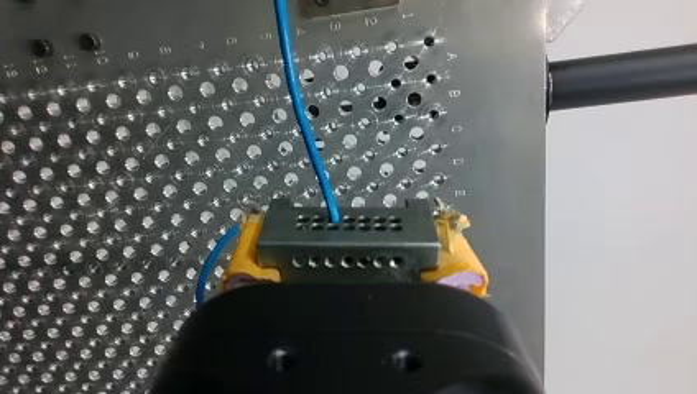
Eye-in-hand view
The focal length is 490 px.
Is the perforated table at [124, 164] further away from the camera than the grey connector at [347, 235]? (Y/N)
Y

